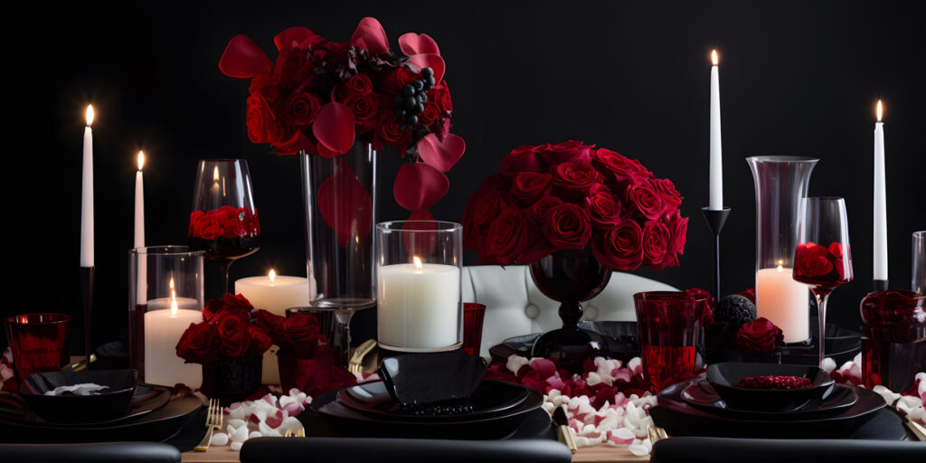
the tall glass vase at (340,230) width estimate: 0.1 metres
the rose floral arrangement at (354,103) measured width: 0.3 metres
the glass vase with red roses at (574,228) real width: 0.3 metres
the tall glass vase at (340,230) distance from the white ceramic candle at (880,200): 0.7 metres
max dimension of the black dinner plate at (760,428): 0.3 metres
